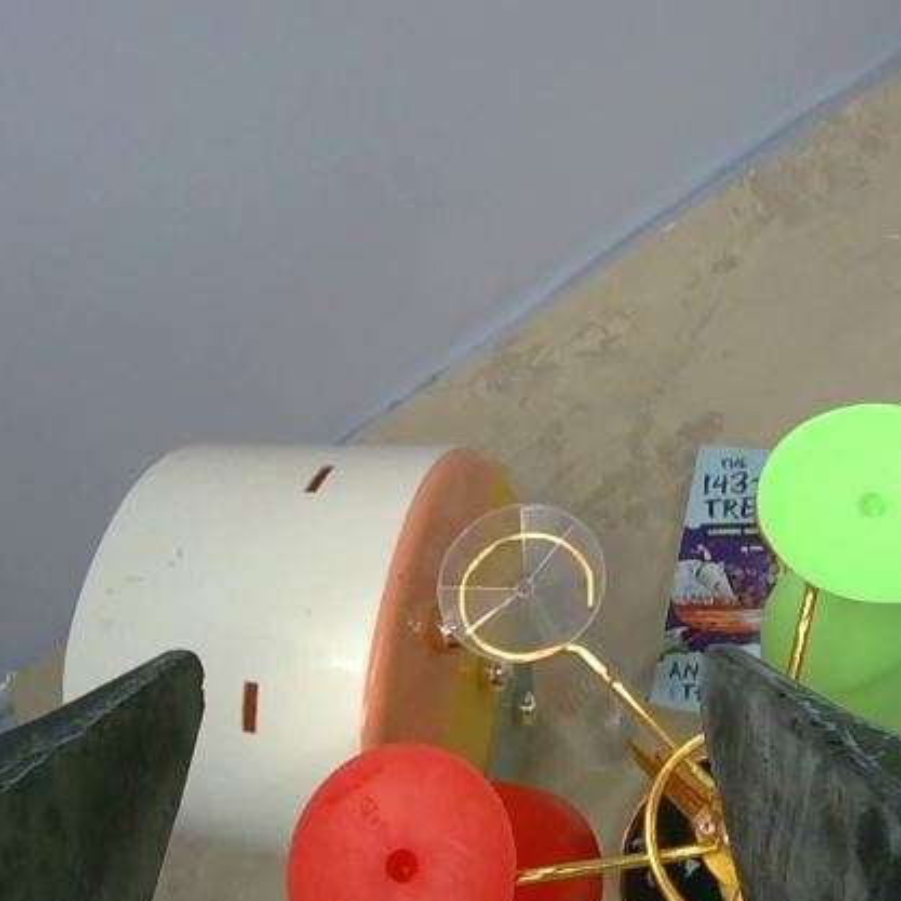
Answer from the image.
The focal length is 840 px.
Input: If the disc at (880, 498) is struck on the side facing toward the white cylinder at (284, 562), which way does it get knocked from the camera's view, left or right?
Output: right
Input: Panning a tight window horizontally from the white cylinder at (284, 562) toward the disc: is that a pan to the right or left?
Output: right
